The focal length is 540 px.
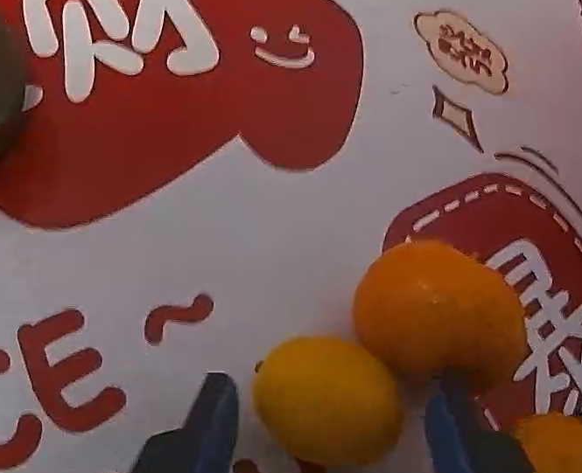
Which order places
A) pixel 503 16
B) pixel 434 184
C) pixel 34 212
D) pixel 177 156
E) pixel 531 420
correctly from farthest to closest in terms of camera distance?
pixel 503 16, pixel 434 184, pixel 177 156, pixel 34 212, pixel 531 420

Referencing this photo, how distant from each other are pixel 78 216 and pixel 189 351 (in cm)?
5.1

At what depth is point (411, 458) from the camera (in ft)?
0.46

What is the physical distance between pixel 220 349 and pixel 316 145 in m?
0.08

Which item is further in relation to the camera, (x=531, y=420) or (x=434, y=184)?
(x=434, y=184)

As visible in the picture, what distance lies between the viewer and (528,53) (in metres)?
0.26

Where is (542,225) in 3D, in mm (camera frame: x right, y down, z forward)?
(98, -5, 196)

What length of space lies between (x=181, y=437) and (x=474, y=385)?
7.5 centimetres

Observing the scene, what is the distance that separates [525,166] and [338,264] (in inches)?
4.06

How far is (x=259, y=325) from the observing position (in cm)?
14.7

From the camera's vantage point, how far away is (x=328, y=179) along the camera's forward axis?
0.582 ft

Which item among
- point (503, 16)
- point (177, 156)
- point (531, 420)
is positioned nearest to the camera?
point (531, 420)

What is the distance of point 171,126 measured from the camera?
0.17 m

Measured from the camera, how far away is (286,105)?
0.19 meters

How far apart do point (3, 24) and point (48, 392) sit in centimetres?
11.7

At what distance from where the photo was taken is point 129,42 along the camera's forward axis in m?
0.19

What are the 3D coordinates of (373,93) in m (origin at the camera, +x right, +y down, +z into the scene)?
(0.032, -0.056, 0.204)

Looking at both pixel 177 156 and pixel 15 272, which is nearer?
pixel 15 272

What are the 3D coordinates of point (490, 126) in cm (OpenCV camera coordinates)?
(8.5, -4.8, 21.6)

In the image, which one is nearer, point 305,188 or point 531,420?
point 531,420

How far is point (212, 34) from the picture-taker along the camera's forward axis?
0.649 feet

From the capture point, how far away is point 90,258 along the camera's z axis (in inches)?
5.65

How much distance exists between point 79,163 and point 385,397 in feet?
0.37
